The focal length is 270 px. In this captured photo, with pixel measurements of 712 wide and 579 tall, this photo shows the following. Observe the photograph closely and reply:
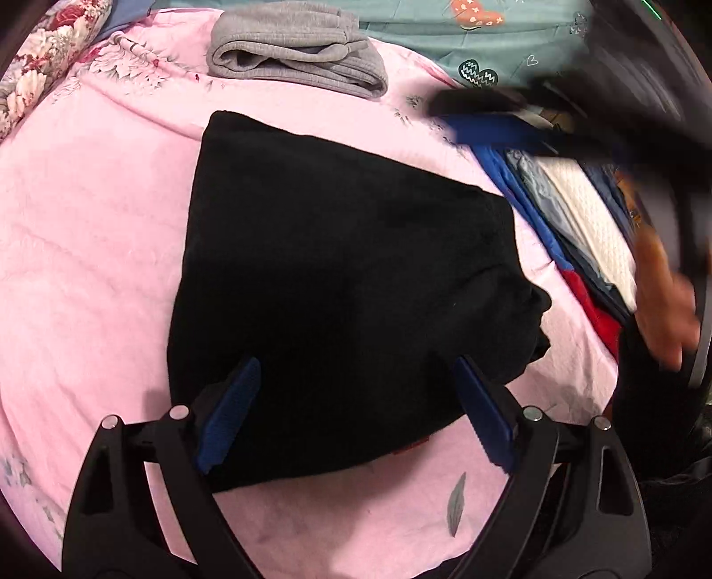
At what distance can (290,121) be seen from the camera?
243 mm

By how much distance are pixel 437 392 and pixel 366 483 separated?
2.37 inches

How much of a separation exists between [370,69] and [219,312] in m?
0.36

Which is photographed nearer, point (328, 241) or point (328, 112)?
point (328, 241)

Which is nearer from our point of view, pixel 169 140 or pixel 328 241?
pixel 328 241

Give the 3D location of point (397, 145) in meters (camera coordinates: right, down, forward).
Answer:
(0.052, -0.169, 0.304)

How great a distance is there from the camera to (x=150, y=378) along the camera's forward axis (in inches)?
3.88

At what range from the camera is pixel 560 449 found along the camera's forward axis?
5.2 cm

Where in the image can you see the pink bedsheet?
[89, 249]

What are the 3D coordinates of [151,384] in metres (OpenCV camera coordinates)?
(-0.098, 0.049, 0.097)

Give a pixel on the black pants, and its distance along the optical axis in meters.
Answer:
(337, 285), 0.142 meters

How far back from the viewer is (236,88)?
0.767ft

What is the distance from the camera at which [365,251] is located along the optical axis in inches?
6.14

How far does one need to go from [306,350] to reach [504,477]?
15.5cm

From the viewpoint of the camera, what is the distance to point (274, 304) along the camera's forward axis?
127 millimetres

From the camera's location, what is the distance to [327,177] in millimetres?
171

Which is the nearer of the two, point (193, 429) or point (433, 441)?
point (193, 429)

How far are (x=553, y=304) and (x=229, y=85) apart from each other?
476mm

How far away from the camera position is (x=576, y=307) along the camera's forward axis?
31.8 centimetres
